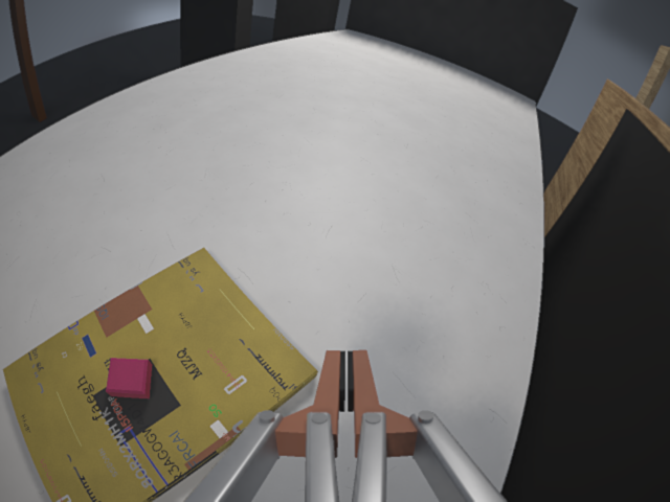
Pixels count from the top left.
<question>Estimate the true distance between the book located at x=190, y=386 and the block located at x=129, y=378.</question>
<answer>approx. 3.7 centimetres</answer>
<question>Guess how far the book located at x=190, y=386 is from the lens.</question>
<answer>approx. 17.4 centimetres</answer>
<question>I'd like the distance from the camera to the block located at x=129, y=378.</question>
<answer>approx. 15.7 centimetres</answer>
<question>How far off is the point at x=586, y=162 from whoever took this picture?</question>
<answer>approx. 98.6 centimetres</answer>
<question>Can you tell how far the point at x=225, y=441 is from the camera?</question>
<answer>approx. 15.7 centimetres</answer>
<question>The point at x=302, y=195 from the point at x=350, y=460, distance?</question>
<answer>approx. 23.8 centimetres</answer>
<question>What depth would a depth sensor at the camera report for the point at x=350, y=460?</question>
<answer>approx. 17.0 centimetres</answer>
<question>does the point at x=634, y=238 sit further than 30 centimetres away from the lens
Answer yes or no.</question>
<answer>yes</answer>
